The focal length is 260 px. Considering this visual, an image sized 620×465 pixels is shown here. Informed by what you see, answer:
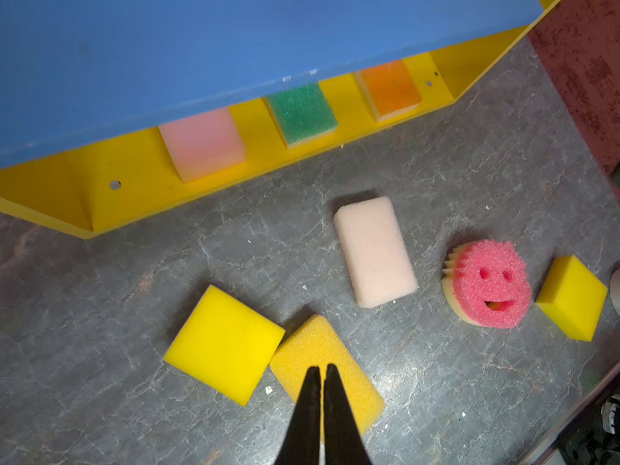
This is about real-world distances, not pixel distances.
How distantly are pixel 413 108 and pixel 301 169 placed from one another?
7.27 inches

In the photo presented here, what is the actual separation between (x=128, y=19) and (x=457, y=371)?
0.438 meters

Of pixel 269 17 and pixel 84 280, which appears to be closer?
pixel 269 17

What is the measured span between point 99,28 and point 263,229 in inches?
7.73

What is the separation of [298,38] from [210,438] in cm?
33.7

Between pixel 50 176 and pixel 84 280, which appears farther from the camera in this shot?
pixel 84 280

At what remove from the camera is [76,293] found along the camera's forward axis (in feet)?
0.856

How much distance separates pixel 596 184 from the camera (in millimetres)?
429

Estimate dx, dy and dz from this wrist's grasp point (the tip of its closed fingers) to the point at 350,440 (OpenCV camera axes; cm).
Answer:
(0.6, -0.4, -3.1)

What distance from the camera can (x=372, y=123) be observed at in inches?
13.80

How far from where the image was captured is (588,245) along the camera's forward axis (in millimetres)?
397

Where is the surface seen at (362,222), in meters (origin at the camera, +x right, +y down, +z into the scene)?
(0.062, -0.011, 0.303)

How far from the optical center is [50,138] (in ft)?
0.495

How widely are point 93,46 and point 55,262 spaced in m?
0.199

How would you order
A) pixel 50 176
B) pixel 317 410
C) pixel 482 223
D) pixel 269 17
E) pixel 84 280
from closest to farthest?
1. pixel 317 410
2. pixel 269 17
3. pixel 50 176
4. pixel 84 280
5. pixel 482 223

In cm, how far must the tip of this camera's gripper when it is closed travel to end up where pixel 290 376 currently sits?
18.1

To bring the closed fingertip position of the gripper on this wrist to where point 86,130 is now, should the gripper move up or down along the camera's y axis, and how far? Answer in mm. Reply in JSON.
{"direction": "up", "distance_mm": 105}

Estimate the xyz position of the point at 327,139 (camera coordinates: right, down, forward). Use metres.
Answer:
(0.023, -0.111, 0.332)

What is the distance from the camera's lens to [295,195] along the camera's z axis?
12.69 inches

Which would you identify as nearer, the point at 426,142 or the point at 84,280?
the point at 84,280

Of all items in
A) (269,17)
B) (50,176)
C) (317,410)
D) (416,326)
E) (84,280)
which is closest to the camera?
(317,410)

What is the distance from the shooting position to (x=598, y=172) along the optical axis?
17.13 inches

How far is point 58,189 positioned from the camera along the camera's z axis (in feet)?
0.774

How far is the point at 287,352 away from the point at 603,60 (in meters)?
0.691

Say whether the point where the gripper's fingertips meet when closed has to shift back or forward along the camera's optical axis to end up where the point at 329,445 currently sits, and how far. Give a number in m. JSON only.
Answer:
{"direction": "back", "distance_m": 0.032}

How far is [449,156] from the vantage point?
0.381m

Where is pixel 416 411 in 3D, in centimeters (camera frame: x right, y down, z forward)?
(12.3, 19.3, 29.7)
